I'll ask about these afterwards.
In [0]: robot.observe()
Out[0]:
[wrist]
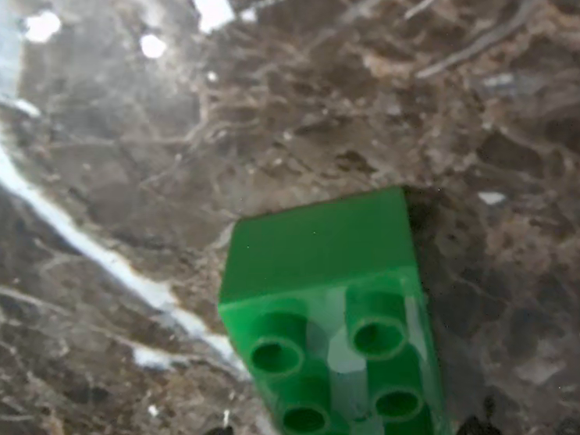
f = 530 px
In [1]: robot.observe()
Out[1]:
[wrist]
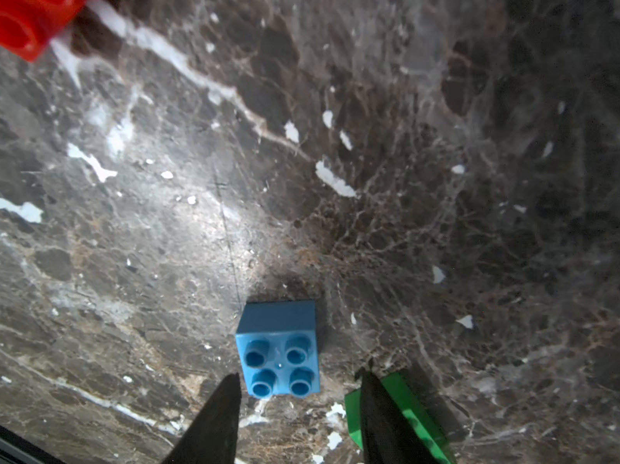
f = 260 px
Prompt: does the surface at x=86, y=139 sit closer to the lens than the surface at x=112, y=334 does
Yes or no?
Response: yes

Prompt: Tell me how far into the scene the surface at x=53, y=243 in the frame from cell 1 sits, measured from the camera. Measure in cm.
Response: 10.6 centimeters

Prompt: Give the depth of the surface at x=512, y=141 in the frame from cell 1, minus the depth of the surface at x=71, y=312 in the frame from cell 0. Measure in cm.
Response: -2.1 centimeters

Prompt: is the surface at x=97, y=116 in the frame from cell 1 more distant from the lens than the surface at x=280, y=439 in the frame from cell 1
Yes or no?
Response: no

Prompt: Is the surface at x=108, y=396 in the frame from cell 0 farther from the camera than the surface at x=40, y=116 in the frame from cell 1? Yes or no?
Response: yes

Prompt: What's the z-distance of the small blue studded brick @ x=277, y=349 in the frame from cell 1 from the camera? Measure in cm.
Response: 10.3 centimeters

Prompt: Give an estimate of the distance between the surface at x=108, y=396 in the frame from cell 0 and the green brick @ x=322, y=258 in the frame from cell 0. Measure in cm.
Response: 7.5 centimeters

